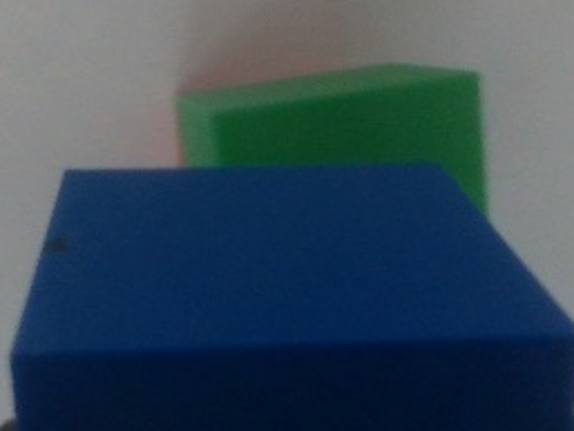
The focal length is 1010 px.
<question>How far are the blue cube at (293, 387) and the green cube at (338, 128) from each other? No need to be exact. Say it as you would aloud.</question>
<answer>ten centimetres</answer>
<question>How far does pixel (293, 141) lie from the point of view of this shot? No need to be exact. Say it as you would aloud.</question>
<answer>nineteen centimetres</answer>
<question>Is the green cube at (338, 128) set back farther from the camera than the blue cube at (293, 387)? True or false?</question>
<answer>true</answer>
